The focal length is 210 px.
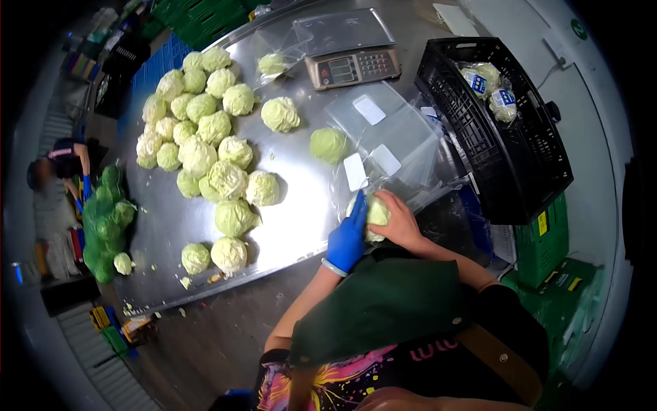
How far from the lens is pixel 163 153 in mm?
696

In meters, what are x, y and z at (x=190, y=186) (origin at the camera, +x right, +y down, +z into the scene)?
(-0.476, -0.096, 0.691)

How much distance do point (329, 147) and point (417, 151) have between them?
12.53 inches

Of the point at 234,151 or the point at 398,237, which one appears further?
the point at 234,151

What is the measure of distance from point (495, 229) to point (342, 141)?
49.85 inches

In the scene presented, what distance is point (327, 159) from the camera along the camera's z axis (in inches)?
24.52

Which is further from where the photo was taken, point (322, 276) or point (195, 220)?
point (195, 220)

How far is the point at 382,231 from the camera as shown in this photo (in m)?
0.451

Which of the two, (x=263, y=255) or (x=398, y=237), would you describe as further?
(x=263, y=255)

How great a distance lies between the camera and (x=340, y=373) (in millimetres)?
196

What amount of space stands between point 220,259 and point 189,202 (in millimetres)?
348

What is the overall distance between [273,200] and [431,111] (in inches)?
25.61

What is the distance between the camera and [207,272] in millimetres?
783

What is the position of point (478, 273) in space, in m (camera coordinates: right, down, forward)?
(0.336, 0.128, 0.325)

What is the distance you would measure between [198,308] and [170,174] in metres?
1.672

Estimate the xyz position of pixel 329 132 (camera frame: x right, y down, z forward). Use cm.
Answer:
(3.9, -23.2, 58.6)

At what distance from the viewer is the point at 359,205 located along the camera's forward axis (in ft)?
1.496

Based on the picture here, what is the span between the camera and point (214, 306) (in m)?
1.712

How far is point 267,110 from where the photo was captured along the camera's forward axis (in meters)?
0.604

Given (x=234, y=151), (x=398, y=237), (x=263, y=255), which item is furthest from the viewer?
(x=263, y=255)

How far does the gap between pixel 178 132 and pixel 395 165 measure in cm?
85.0

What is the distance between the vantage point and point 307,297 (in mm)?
438

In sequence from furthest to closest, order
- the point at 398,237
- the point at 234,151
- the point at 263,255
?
the point at 263,255
the point at 234,151
the point at 398,237
